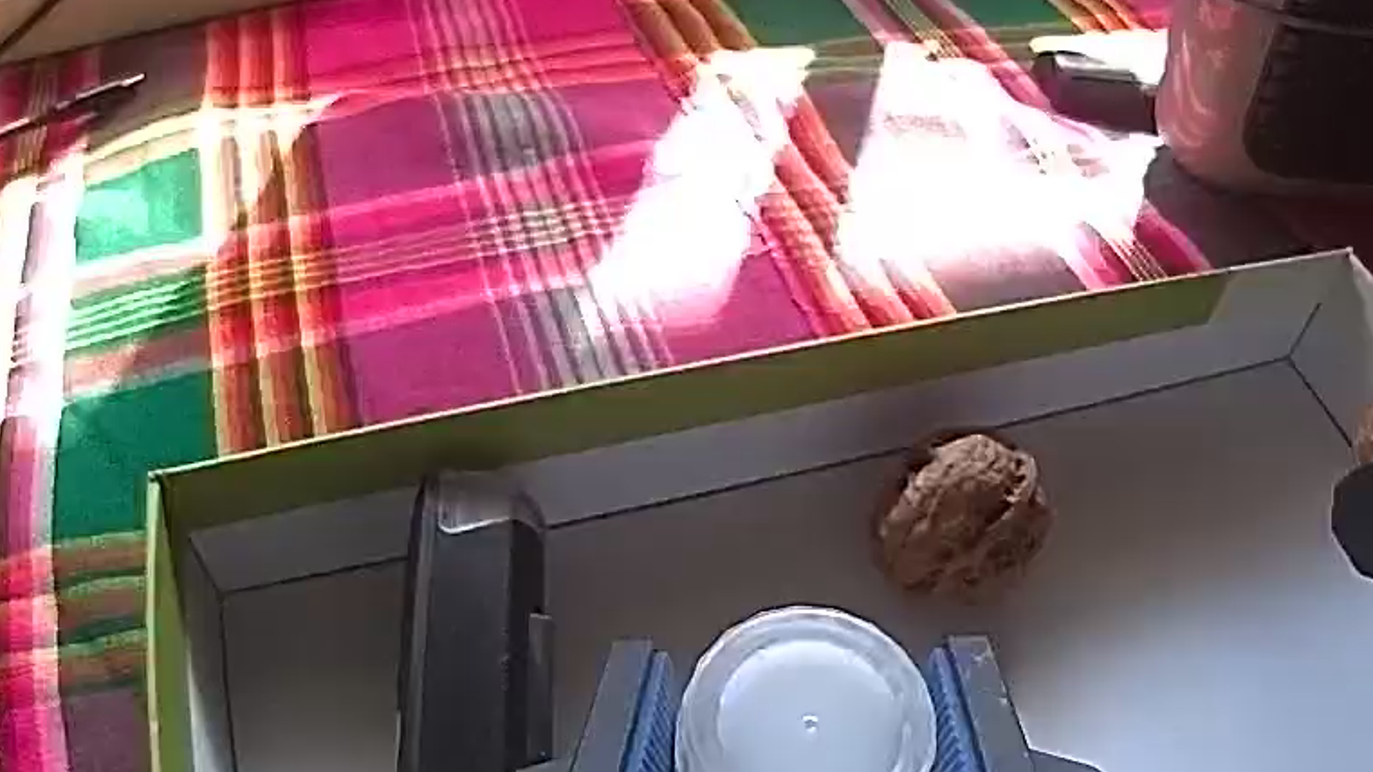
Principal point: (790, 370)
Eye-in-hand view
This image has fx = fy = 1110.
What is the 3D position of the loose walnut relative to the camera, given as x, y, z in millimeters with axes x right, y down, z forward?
[27, 24, 177]

